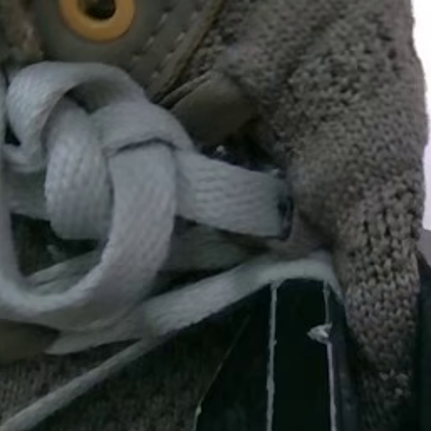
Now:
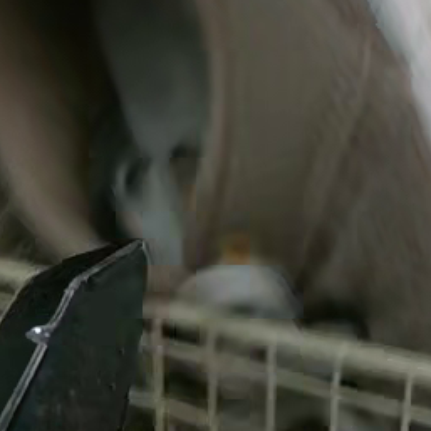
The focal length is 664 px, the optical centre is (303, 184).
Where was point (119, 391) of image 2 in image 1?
on the gripper
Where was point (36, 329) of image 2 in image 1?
on the gripper
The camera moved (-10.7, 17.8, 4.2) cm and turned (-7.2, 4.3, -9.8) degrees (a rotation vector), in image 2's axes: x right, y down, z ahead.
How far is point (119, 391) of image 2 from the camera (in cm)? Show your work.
Match in image 1: it moves with the camera, so can't triangulate
Depth: about 8.8 cm
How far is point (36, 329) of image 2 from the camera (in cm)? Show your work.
Match in image 1: it moves with the camera, so can't triangulate
Depth: about 7.0 cm
